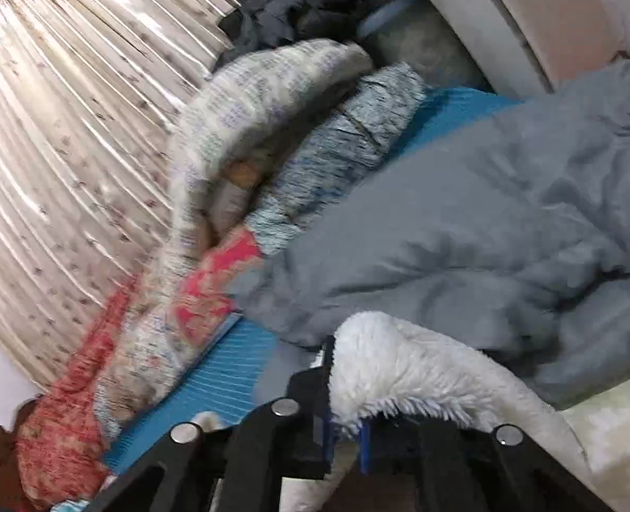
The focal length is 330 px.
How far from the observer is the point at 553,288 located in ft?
0.424

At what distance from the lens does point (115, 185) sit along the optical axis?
1075 millimetres

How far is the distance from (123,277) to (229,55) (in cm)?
93.0

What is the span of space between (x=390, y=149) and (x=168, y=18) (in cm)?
110.8

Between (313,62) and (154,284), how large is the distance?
2.608 ft

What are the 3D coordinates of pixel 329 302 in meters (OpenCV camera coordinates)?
(0.010, 0.033, 0.228)

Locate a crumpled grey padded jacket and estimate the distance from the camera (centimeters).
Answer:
(532, 229), 14.3 centimeters

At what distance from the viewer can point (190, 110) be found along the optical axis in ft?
2.306

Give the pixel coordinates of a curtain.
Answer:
(57, 112)

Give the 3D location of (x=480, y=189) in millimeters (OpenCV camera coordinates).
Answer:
(99, -41, 176)

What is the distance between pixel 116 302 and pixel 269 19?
1108 millimetres

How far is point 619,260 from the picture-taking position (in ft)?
0.354

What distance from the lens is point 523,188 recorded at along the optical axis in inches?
6.17

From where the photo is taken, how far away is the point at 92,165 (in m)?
1.022

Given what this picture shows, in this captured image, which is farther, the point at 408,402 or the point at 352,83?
the point at 352,83

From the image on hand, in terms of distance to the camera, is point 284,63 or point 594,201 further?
point 284,63

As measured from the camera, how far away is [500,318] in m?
0.131

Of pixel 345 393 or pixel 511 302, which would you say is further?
pixel 511 302

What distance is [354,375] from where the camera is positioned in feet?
0.284
